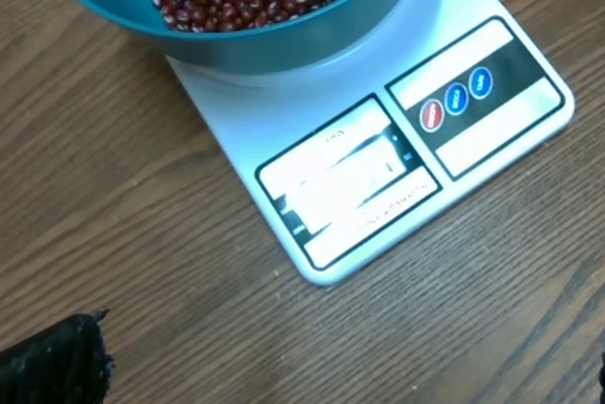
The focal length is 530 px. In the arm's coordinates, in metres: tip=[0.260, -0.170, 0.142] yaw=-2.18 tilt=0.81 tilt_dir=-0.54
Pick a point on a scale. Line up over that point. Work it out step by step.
Scale: pixel (367, 134)
Where the gripper would land: (389, 351)
Error right in the picture ≈ -0.010 m
Error up in the picture ≈ 0.096 m
Picture right, in the arm's axes = (cos(yaw), sin(yaw)) = (cos(-2.18), sin(-2.18)) = (-0.572, -0.820)
Picture up, in the arm's axes = (-sin(yaw), cos(yaw)) = (0.820, -0.572)
Move = error right · picture right + error up · picture up = -0.010 · (-0.572, -0.820) + 0.096 · (0.820, -0.572) = (0.084, -0.047) m
Target = tip + move = (0.260, -0.170) + (0.084, -0.047) = (0.344, -0.217) m
Distance to move = √(0.084² + (-0.047)²) = 0.096 m
Already lined up (within 0.02 m)? 0.096 ≥ 0.02, so no
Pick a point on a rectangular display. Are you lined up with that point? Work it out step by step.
Rectangular display: pixel (352, 179)
Where the gripper would land: (389, 351)
Error right in the picture ≈ -0.017 m
Error up in the picture ≈ 0.075 m
Picture right, in the arm's axes = (cos(yaw), sin(yaw)) = (cos(-2.18), sin(-2.18)) = (-0.572, -0.820)
Picture up, in the arm's axes = (-sin(yaw), cos(yaw)) = (0.820, -0.572)
Move = error right · picture right + error up · picture up = -0.017 · (-0.572, -0.820) + 0.075 · (0.820, -0.572) = (0.071, -0.029) m
Target = tip + move = (0.260, -0.170) + (0.071, -0.029) = (0.331, -0.199) m
Distance to move = √(0.071² + (-0.029)²) = 0.077 m
Lined up (within 0.02 m)? 0.077 ≥ 0.02, so no
